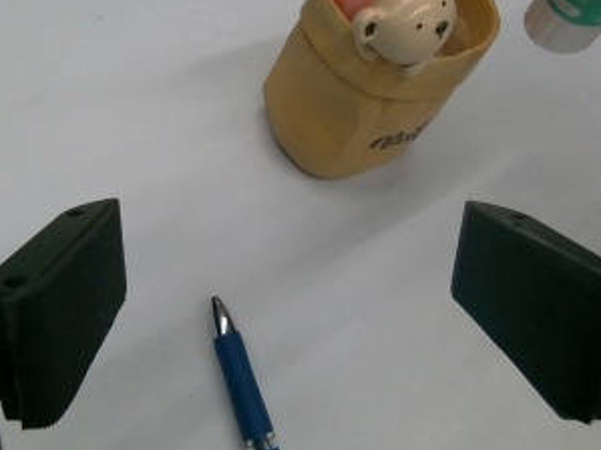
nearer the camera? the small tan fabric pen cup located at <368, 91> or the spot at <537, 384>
The spot at <537, 384> is closer to the camera.

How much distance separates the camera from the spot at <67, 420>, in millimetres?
It's about 149 mm away.

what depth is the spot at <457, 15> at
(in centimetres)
That's 19.8 cm.

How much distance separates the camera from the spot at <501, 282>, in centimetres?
I'd say 9.5 cm.

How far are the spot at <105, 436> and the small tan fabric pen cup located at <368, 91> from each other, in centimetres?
Looks like 15.9 cm.

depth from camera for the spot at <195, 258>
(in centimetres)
That's 18.7 cm.

